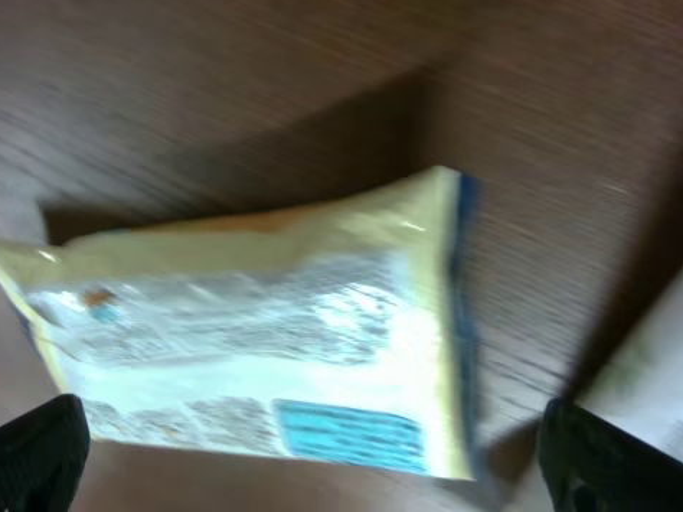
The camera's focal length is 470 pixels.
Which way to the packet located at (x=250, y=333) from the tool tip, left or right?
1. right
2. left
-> 2
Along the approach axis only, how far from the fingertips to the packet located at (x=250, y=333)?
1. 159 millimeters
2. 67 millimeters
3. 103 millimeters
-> 2
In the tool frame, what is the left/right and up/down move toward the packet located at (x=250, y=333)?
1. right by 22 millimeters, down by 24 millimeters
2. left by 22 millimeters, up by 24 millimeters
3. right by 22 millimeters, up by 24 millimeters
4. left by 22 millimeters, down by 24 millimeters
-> 4
